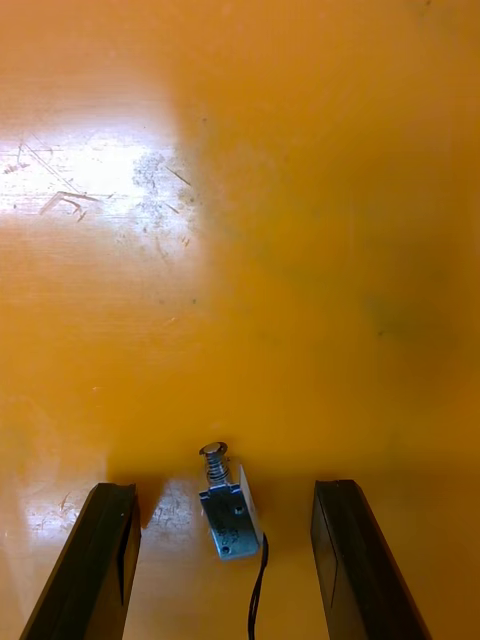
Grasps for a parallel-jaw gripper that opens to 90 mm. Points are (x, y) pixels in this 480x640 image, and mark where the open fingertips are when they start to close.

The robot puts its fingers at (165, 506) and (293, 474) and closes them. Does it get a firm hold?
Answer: Yes

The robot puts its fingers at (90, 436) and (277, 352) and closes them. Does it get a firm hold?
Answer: No

